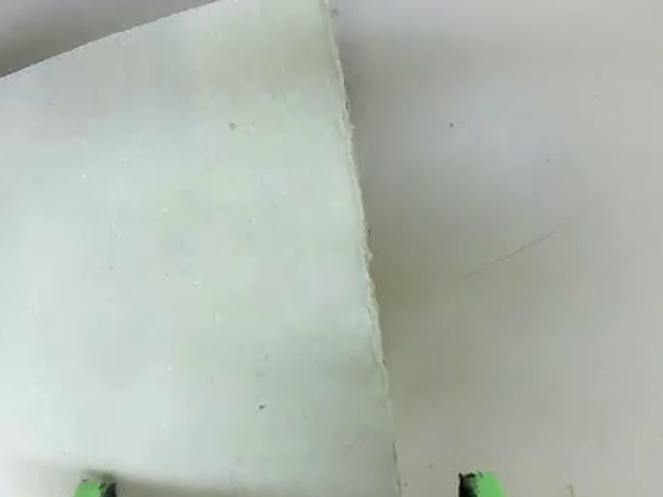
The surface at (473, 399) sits 260 millimeters from the camera.
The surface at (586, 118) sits 242 millimeters from the camera.
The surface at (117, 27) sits 240 millimeters from the camera.
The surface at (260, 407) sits 125 millimeters from the camera.
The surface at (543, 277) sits 252 millimeters from the camera.
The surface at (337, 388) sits 122 millimeters from the camera.
